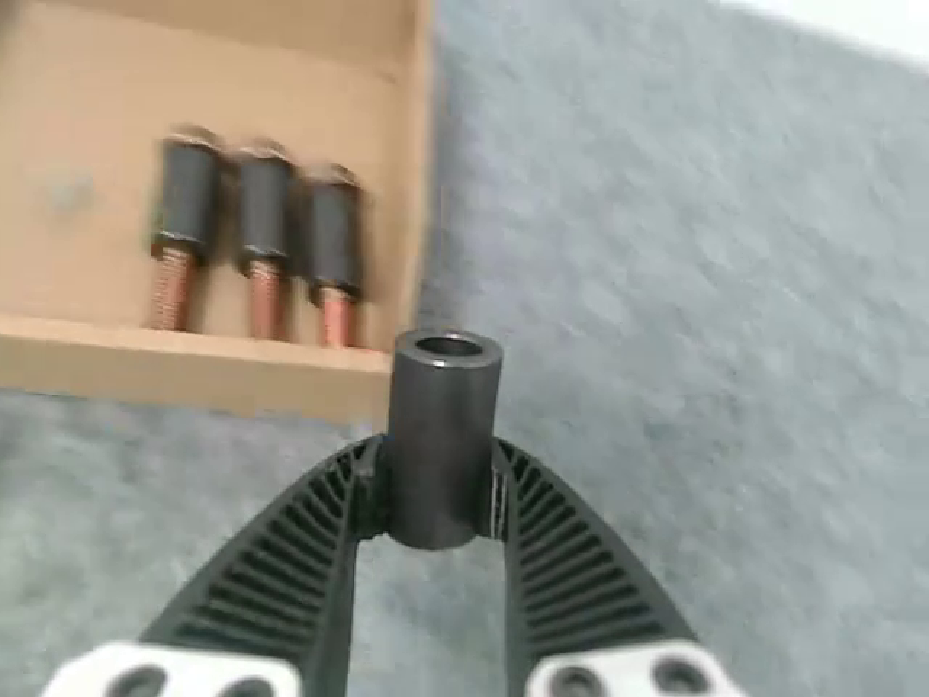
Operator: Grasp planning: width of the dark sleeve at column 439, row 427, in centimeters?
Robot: 1.9 cm
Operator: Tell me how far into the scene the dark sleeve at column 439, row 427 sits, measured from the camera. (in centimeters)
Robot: 11.1 cm
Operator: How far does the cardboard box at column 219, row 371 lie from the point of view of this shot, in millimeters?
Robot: 167 mm
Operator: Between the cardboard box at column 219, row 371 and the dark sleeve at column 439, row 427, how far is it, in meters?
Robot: 0.081 m
